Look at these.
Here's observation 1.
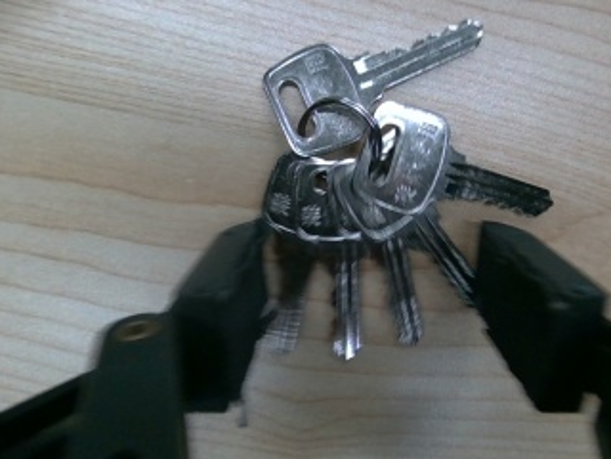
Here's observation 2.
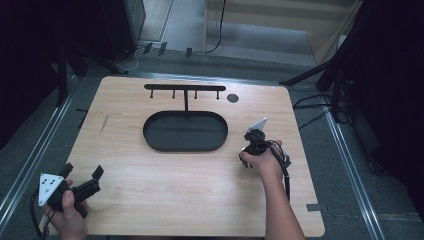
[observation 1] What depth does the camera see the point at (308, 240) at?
0.088 meters
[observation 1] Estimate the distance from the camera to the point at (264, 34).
0.096 meters
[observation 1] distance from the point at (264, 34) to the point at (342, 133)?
0.032 meters
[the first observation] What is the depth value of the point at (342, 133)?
0.085 meters
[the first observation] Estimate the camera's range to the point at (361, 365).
0.112 meters
